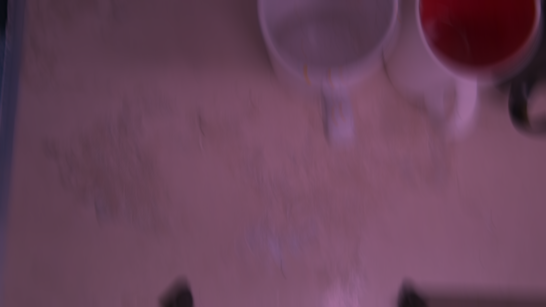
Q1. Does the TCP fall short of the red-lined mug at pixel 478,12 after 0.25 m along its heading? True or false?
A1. False

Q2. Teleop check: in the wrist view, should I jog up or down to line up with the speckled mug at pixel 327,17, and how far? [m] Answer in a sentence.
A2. According to the wrist camera, the speckled mug at pixel 327,17 sits relative to the claw's center line at 0.071 m up.

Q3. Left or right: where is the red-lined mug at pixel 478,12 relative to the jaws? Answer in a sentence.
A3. The side of the gripper that the red-lined mug at pixel 478,12 is on is the right.

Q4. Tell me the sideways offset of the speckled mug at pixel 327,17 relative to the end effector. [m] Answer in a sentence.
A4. The left/right displacement of the speckled mug at pixel 327,17 relative to the tool tip is 0.031 m to the right.

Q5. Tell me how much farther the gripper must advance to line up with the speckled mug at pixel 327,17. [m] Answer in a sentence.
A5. Moving straight along its axis, the tool tip reaches the level of the speckled mug at pixel 327,17 after 0.222 m.

